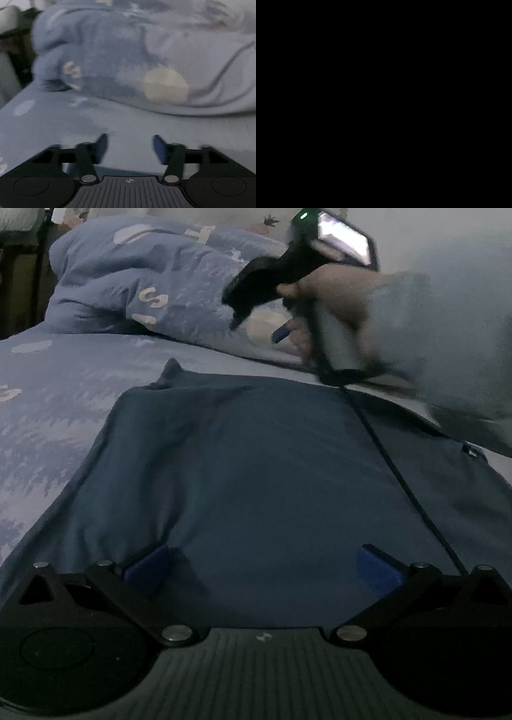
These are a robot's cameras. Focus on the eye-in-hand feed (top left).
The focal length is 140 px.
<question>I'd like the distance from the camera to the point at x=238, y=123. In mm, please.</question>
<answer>201</answer>
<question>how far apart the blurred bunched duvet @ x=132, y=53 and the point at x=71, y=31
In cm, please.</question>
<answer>17.1</answer>
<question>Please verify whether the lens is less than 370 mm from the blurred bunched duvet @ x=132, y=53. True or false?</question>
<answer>true</answer>
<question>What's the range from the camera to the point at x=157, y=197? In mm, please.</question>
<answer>43</answer>
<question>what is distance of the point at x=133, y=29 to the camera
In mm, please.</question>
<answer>236</answer>
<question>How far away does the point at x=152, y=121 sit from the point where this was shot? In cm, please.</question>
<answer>24.4</answer>
